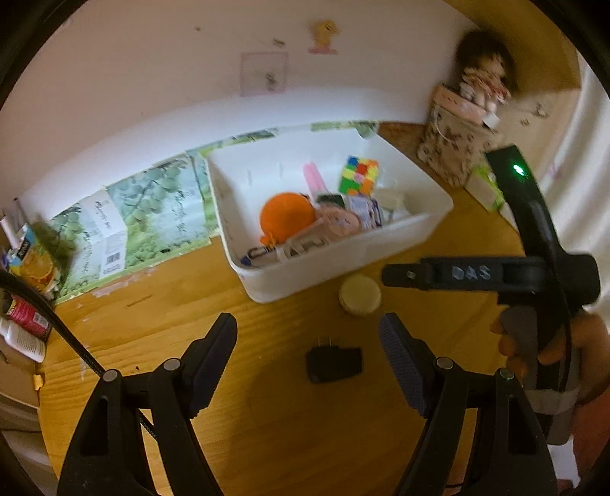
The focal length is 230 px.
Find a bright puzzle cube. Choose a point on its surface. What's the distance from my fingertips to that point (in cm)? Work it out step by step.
Where the fingertips would meet: at (305, 316), depth ~ 13.1 cm
Bright puzzle cube: at (358, 176), depth ~ 35.6 cm
Ahead = object depth - fingertip depth = 35.6 - 13.1 = 22.5 cm
Right of the fingertips ~ 8.5 cm
Down from the fingertips ~ -16.1 cm
Total distance = sqrt(ahead**2 + right**2 + down**2) = sqrt(22.5**2 + 8.5**2 + (-16.1)**2) = 28.9 cm
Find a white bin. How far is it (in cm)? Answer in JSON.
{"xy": [248, 173], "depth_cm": 38.3}
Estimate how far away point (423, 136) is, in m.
0.492
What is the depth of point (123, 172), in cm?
26.3
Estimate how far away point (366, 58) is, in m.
0.289
